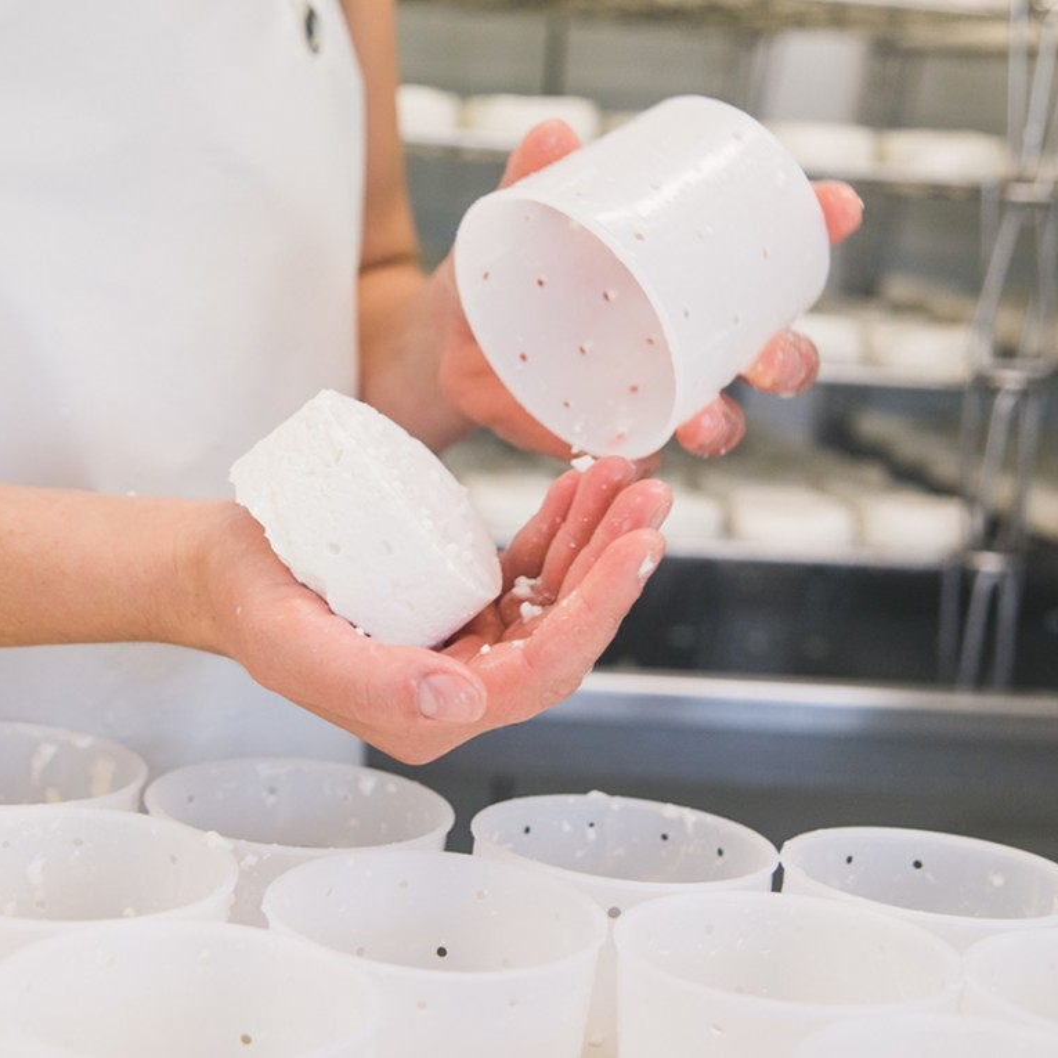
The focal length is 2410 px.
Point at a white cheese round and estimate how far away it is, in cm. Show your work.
Location: (369, 522)
Opposite edges: (270, 433), (473, 616)
Size in the image = √((473 - 270)² + (616 - 433)²) = 273 px
Physical size ≈ 8.7 cm
Depth = focal length × physical size / size in the image = 2410 × 8.7 / 273 = 76.8 cm
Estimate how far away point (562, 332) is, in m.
0.945
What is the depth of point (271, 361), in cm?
99.7
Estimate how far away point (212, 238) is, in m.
0.966
